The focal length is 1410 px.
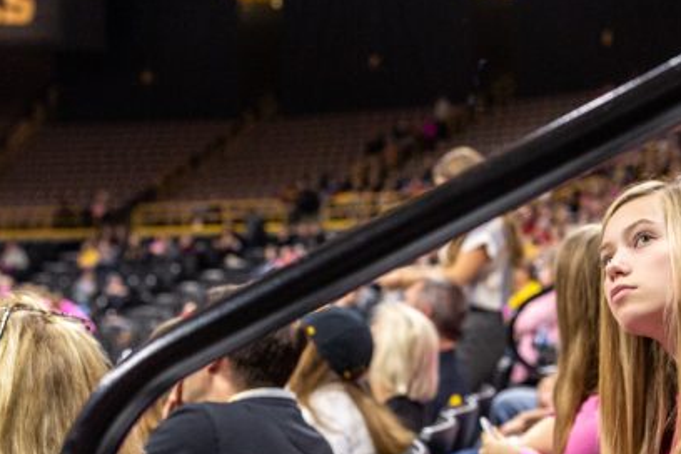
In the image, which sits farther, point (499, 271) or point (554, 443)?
point (499, 271)

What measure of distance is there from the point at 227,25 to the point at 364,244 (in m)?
20.0

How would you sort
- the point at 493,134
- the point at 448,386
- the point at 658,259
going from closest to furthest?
the point at 658,259 < the point at 448,386 < the point at 493,134

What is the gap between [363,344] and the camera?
325cm

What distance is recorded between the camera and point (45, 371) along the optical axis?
1763 millimetres

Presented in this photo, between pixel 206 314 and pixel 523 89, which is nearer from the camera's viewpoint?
pixel 206 314

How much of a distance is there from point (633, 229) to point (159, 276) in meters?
13.6

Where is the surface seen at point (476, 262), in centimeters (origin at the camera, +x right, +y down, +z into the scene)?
(46, 12, 481)

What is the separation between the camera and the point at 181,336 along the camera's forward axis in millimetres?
954

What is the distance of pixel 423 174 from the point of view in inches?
689

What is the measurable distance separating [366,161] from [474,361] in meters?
14.0

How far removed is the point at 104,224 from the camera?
1941cm

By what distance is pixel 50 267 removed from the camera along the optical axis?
17335mm

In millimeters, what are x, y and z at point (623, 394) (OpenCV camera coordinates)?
(390, 231, 1922)

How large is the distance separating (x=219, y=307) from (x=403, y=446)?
2377 mm

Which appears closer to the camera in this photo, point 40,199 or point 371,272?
point 371,272

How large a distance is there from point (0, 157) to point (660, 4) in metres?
10.1

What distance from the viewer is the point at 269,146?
807 inches

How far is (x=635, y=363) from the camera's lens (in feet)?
6.25

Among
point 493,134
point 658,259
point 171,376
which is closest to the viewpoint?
point 171,376

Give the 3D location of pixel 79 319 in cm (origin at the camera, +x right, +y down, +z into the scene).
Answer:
(-35, 12, 190)

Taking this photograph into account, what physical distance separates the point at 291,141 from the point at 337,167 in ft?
4.08

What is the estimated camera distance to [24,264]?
57.5 feet
